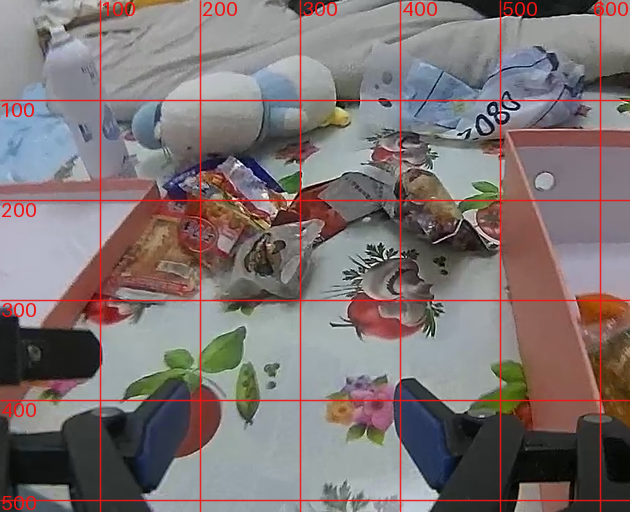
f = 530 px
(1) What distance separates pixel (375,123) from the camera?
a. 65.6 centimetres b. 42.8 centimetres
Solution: a
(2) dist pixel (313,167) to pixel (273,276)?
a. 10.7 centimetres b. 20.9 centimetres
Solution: b
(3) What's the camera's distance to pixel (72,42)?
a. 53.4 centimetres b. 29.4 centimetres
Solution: a
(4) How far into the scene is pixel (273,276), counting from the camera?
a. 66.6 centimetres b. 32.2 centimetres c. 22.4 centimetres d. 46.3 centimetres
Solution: d
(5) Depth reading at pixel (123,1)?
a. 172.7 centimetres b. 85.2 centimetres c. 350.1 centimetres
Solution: a
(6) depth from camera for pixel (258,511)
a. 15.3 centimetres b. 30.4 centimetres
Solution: b
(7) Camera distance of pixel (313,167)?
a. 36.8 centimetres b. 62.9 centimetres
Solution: b
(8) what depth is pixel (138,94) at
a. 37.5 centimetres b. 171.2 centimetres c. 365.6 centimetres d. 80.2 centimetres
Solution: d
